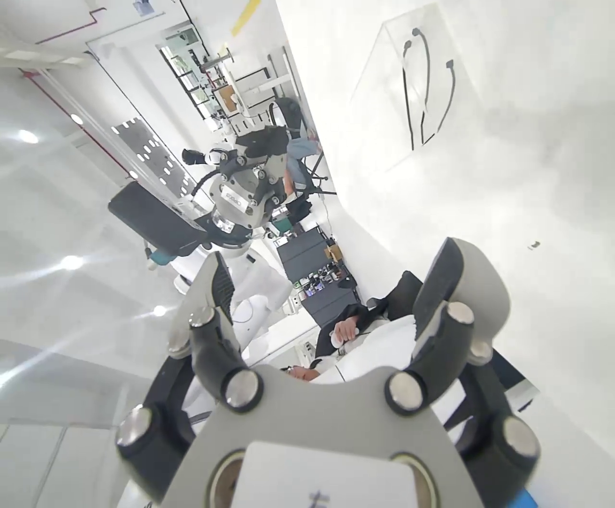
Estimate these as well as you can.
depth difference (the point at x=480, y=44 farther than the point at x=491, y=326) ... 7 cm
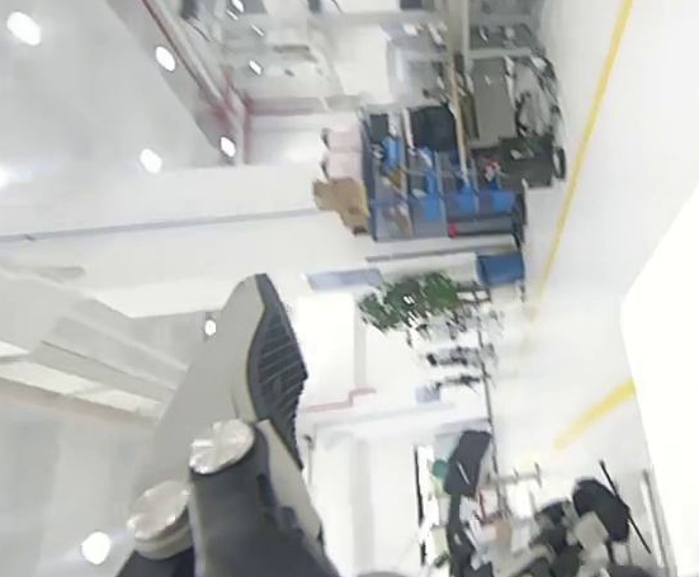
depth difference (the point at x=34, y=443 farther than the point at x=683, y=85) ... 432 cm
